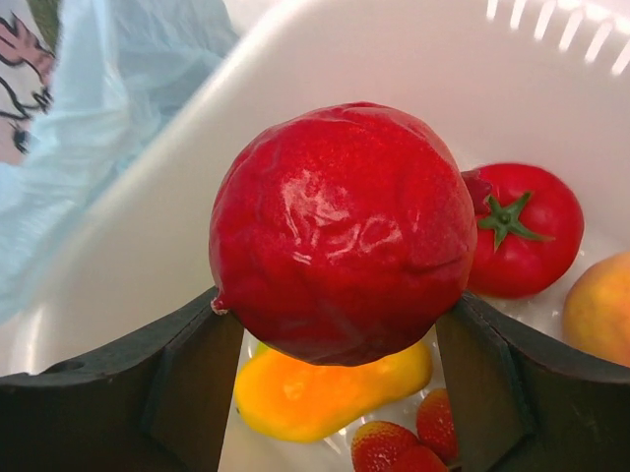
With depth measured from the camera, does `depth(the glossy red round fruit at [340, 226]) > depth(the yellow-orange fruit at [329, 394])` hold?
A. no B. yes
A. no

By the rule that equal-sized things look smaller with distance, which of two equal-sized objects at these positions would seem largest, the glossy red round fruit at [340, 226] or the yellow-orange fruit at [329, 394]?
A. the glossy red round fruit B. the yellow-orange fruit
A. the glossy red round fruit

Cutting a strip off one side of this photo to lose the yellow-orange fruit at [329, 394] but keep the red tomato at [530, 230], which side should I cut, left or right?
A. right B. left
B. left

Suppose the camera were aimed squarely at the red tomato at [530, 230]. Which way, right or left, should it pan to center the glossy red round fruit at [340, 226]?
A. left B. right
A. left

